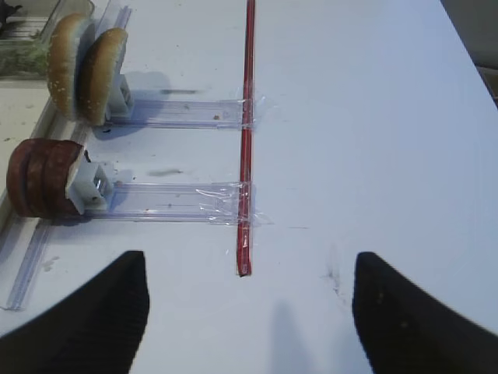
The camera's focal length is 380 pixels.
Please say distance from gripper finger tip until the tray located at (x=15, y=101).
0.395m
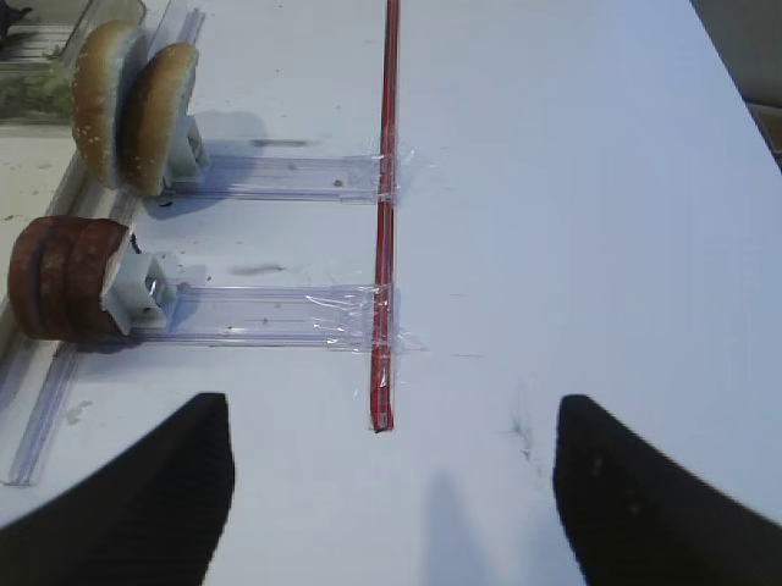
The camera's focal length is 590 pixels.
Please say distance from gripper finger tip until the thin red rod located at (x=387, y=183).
0.296m
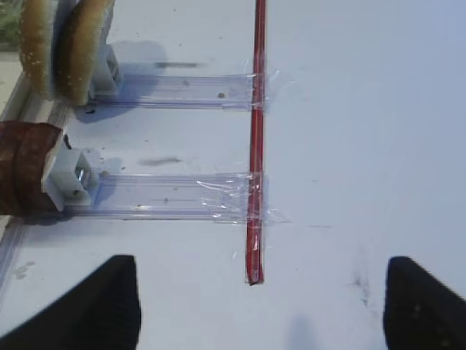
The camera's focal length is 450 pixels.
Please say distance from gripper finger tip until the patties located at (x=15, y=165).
0.227m
